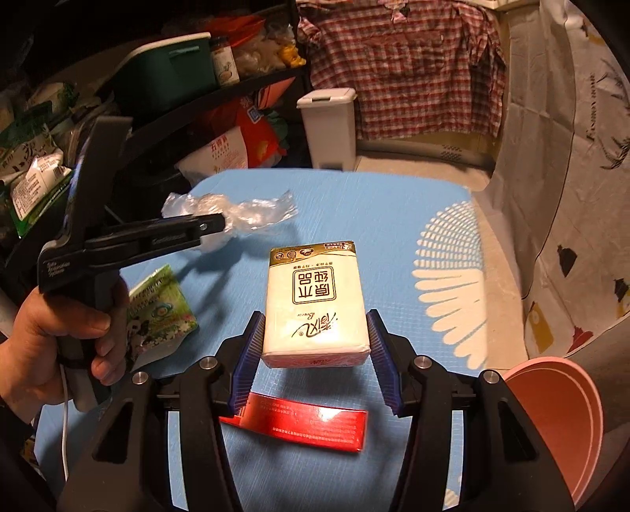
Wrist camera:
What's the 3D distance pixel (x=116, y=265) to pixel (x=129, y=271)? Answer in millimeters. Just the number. 235
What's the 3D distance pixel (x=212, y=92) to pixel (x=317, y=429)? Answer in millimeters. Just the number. 649
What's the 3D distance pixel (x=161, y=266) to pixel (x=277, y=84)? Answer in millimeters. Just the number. 734
